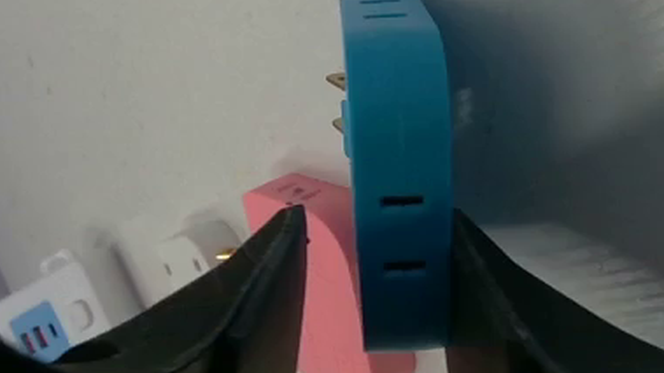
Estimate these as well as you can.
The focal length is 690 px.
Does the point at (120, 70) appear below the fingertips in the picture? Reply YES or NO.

NO.

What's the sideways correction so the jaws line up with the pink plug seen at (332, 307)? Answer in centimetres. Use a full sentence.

The side offset from the fingertips to the pink plug seen at (332, 307) works out to 1.1cm to the left.

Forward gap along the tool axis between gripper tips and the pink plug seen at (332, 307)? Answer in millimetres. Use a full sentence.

Moving straight along its axis, the tool tip reaches the level of the pink plug seen at (332, 307) after 6mm.

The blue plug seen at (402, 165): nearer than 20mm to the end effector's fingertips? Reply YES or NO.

NO

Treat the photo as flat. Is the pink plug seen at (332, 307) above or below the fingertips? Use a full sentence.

The pink plug seen at (332, 307) appears below the fingertips in the photo.

